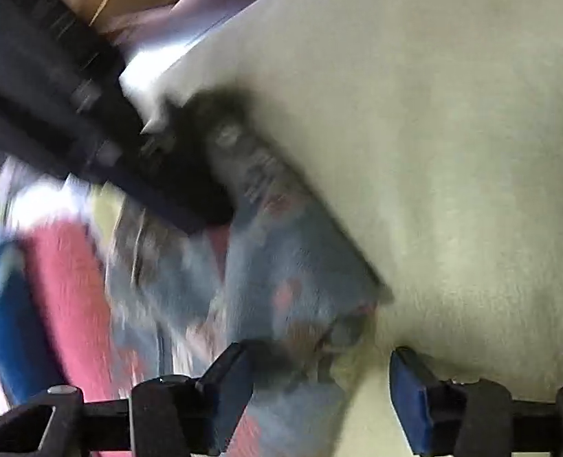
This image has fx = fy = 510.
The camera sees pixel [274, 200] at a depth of 17 cm.
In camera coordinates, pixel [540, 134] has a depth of 9 cm.
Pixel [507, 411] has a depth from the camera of 9 cm.
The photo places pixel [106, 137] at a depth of 17 cm.
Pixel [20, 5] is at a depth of 13 cm.
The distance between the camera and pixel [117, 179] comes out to 19 cm.
